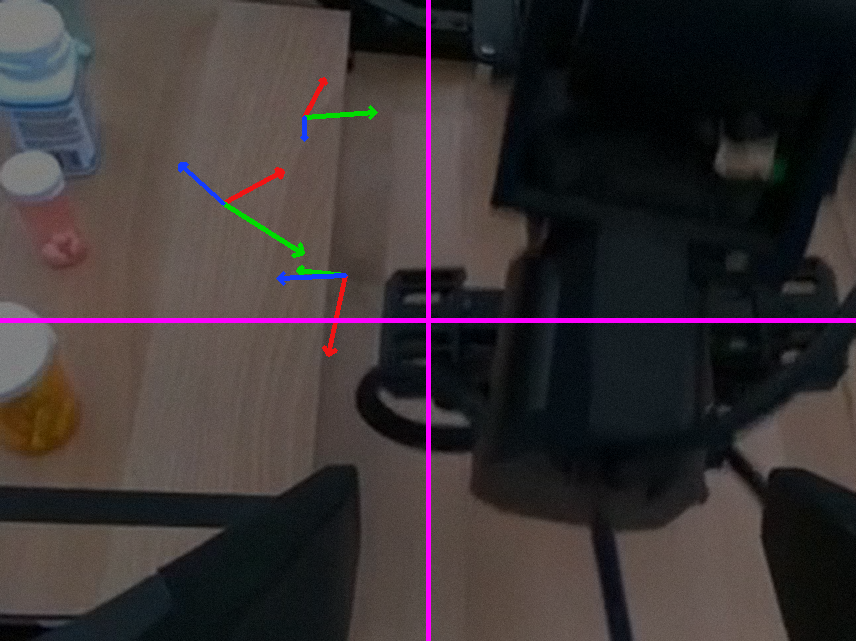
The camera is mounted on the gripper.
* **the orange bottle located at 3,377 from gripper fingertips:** 30.4 centimeters
